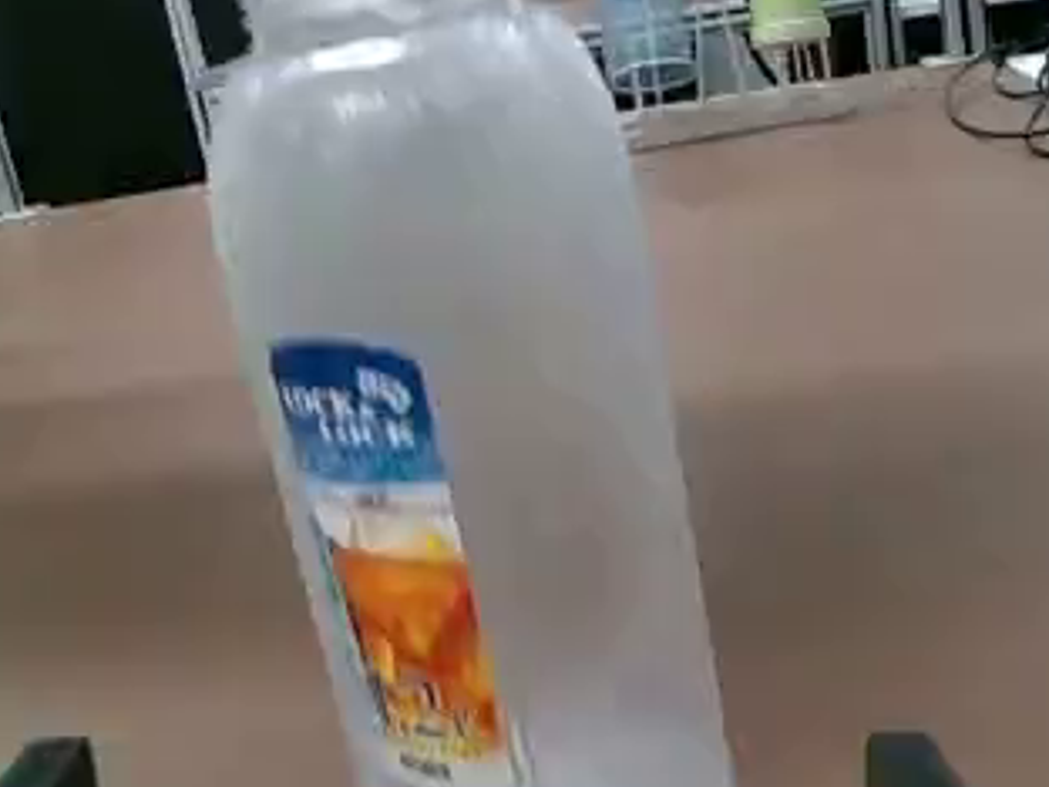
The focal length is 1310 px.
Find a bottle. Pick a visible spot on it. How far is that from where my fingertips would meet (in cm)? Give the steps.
Where the fingertips would meet: pixel (494, 741), depth ~ 15.6 cm
Bottle: pixel (421, 193), depth ~ 25.1 cm
Forward = object depth - fingertip depth = 25.1 - 15.6 = 9.5 cm
Right of the fingertips ~ -1.9 cm
Down from the fingertips ~ -7.2 cm
Straight-line distance = sqrt(forward**2 + right**2 + down**2) = sqrt(9.5**2 + (-1.9)**2 + (-7.2)**2) = 12.1 cm
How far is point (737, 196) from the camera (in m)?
1.038
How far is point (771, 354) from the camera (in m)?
0.698
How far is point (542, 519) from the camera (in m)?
0.276
